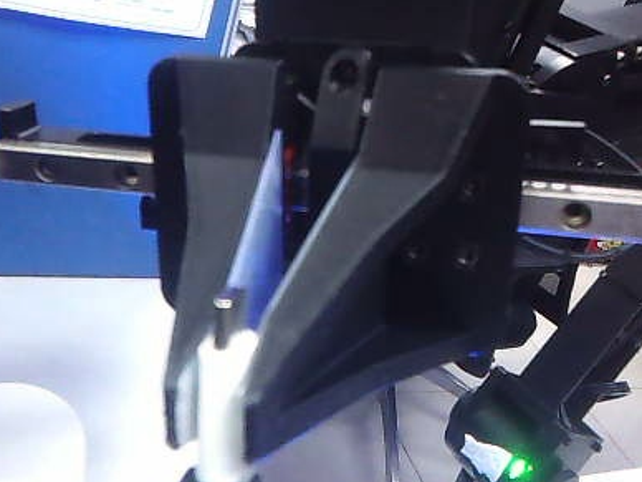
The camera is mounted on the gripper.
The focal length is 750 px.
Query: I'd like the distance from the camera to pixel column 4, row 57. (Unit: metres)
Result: 0.426
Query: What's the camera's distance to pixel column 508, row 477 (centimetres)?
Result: 44.8
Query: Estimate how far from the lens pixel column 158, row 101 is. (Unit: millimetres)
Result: 148
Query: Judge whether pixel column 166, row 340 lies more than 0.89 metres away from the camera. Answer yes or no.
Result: No
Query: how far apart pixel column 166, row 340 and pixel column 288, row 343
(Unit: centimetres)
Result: 48.4
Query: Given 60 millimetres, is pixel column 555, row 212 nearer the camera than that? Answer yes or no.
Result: No
